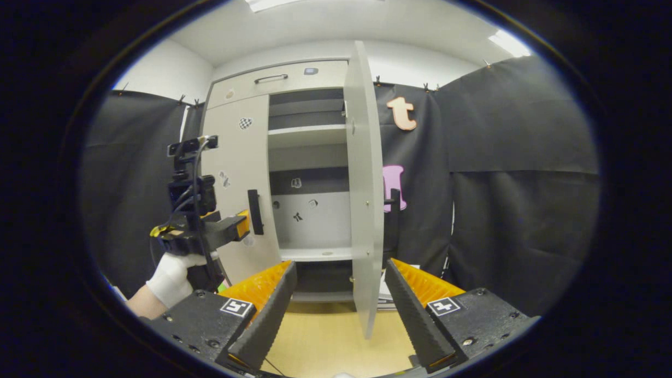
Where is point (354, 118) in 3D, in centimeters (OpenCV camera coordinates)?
(3.9, -17.0, 34.1)

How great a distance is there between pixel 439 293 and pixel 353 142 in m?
0.369

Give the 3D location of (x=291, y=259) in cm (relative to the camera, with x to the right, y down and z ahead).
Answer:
(-16.2, 28.9, 57.2)

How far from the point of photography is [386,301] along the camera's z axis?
56.3 cm

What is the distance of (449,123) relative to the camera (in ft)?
3.107

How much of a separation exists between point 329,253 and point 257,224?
30.0 cm

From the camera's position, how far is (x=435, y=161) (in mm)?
1033

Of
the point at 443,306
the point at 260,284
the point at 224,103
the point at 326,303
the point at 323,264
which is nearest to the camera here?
the point at 443,306

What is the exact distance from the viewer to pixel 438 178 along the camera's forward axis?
40.81 inches

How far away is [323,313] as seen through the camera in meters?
0.638

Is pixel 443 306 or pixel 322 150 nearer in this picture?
pixel 443 306

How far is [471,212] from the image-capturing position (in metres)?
0.866

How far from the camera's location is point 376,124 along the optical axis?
0.230m

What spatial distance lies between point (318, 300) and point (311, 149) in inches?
31.47

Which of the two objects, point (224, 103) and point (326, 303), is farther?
point (326, 303)

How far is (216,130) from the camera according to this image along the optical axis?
0.456 meters

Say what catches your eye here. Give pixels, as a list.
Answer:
- light wooden floor (326,339)

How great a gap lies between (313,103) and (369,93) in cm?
46.6
